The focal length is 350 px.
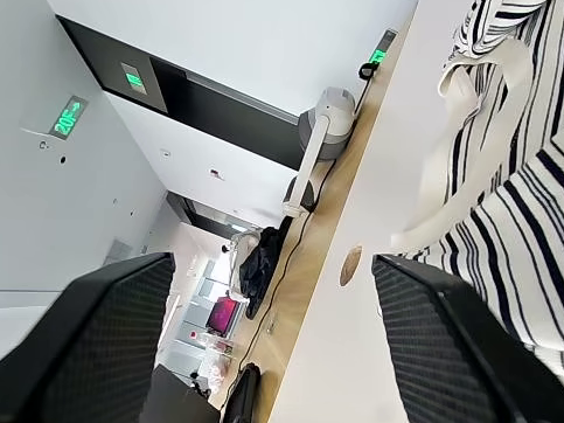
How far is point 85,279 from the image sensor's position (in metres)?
0.072

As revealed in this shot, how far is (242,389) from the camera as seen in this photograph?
59.3 centimetres

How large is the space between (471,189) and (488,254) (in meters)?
0.051

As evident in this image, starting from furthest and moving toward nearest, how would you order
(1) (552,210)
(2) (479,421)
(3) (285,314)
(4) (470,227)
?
(3) (285,314), (4) (470,227), (1) (552,210), (2) (479,421)

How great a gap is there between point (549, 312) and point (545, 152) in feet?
0.208

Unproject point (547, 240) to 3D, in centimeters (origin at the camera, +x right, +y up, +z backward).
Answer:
(9.4, -1.0, -12.5)

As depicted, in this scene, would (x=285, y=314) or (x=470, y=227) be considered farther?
(x=285, y=314)

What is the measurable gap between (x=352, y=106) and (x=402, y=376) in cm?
68.0

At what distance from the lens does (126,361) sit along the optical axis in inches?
2.84

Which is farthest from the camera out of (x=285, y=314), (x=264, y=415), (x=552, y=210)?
(x=285, y=314)

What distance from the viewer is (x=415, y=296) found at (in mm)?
75

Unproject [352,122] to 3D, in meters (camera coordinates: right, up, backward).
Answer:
(0.136, 0.172, -0.706)

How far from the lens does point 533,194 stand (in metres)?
0.138

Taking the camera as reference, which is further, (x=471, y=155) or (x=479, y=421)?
(x=471, y=155)

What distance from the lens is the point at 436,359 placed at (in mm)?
66

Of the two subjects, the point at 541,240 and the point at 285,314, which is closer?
the point at 541,240

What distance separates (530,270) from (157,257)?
0.127 meters

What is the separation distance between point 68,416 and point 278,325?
2.133ft

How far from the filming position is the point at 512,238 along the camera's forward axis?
0.140 metres

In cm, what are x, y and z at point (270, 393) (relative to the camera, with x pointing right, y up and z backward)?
(-1.8, -27.3, -50.8)

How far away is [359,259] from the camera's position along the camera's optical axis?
35.4cm

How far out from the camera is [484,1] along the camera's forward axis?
242 millimetres
